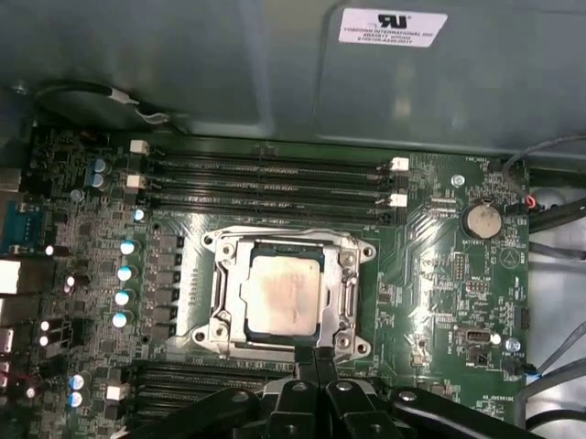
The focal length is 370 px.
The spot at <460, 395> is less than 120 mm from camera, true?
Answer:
No
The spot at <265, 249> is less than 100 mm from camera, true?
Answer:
No
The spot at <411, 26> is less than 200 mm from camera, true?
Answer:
Yes
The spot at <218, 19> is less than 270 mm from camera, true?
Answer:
Yes
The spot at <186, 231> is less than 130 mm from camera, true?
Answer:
No
